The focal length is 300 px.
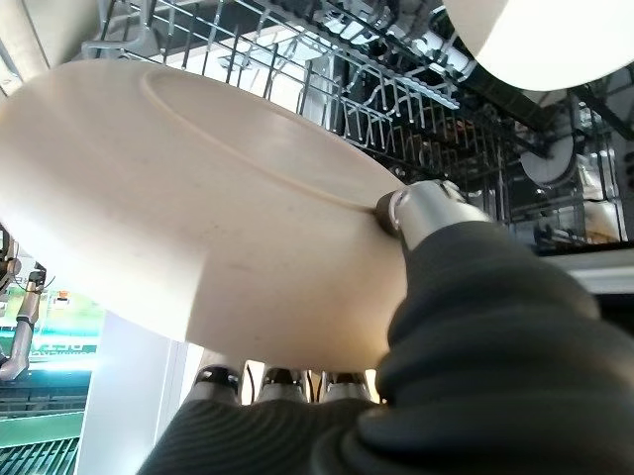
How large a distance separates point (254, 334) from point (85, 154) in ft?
0.22

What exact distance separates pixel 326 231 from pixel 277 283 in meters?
0.02

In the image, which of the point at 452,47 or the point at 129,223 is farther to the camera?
the point at 452,47

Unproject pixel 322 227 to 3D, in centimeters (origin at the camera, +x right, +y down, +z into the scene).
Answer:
(0.2, -0.5, 9.3)

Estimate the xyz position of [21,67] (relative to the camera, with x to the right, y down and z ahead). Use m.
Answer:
(-0.261, -0.155, 0.264)

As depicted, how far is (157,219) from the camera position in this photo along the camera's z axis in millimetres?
81

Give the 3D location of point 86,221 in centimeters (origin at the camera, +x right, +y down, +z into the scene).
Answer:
(-6.0, -0.5, 8.0)

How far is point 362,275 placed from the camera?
9.5 cm

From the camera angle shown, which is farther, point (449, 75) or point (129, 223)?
point (449, 75)

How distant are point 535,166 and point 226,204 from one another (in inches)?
16.51

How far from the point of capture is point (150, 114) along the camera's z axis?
0.298 ft

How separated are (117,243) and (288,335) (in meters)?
0.05

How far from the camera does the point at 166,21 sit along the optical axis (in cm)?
26.8

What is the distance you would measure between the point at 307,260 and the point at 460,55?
0.29 m

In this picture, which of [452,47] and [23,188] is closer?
[23,188]

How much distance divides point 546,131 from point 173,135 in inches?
16.83

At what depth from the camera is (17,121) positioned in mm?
86

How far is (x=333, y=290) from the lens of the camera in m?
0.09

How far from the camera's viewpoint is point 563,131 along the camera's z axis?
1.155 ft

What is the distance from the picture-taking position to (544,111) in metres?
0.35

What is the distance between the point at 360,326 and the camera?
9.4 cm
